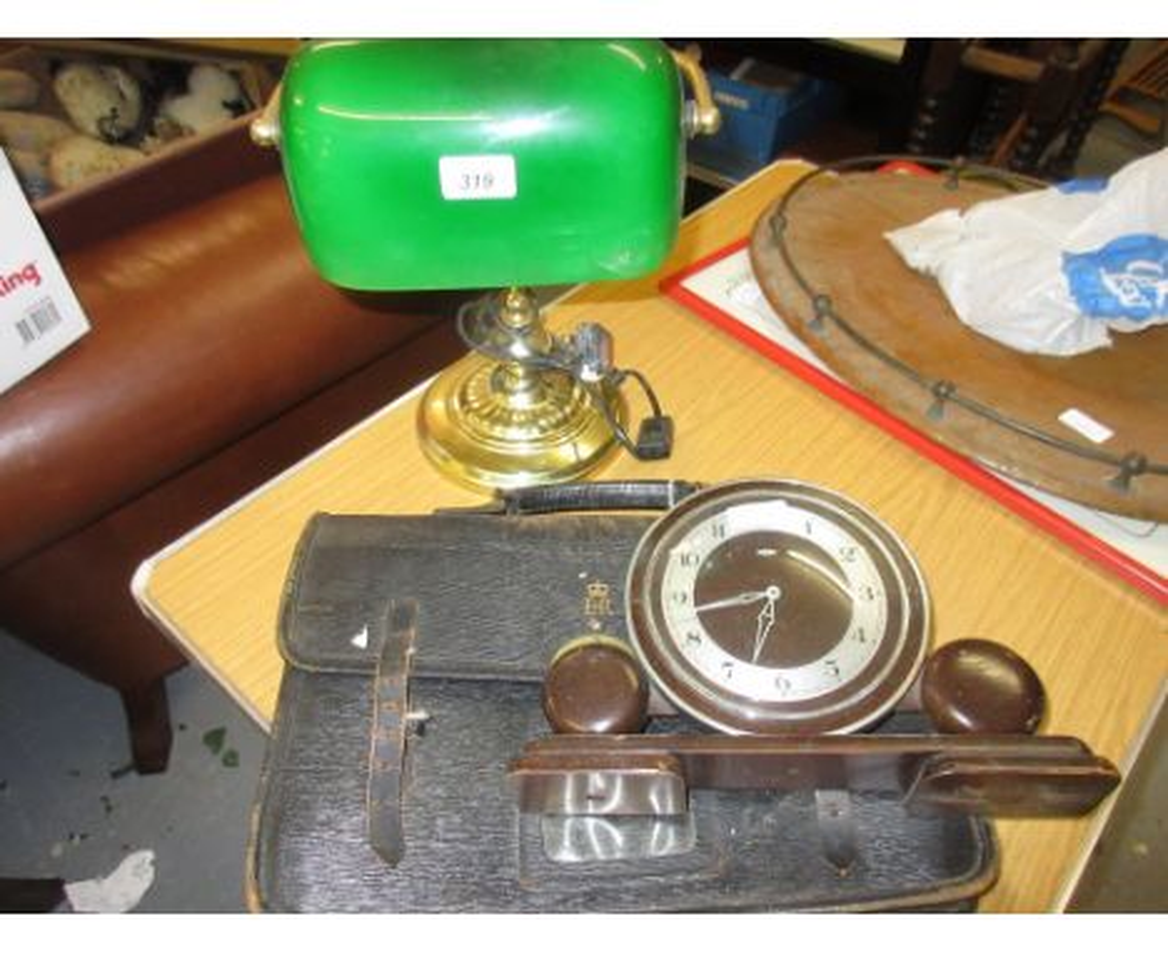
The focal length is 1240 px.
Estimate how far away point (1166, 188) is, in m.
0.92
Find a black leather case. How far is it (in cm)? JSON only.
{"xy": [490, 725], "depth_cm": 72.6}
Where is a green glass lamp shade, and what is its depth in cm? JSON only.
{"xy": [485, 161], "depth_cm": 68.4}
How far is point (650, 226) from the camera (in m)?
0.73
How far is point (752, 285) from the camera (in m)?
1.05
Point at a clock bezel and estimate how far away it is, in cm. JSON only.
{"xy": [782, 713], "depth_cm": 68.5}
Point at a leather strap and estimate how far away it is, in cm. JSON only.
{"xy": [390, 732], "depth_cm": 70.5}
